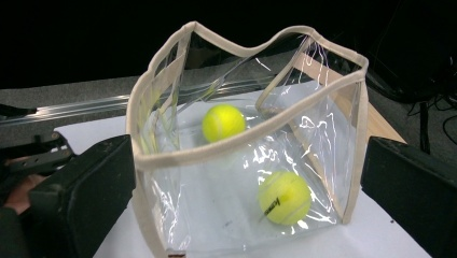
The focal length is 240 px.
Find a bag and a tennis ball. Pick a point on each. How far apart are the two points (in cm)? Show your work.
Bag: pixel (291, 81), depth: about 38.3 cm
Tennis ball: pixel (285, 192), depth: about 27.8 cm
Difference in the image plane: about 15.9 cm
Depth difference = 38.3 - 27.8 = 10.5 cm
Distance = sqrt(difference in the image plane^2 + depth difference^2) = sqrt(15.9^2 + 10.5^2) = 19.1 cm
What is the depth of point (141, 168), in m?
0.123
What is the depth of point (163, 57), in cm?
21.3
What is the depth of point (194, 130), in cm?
40.1
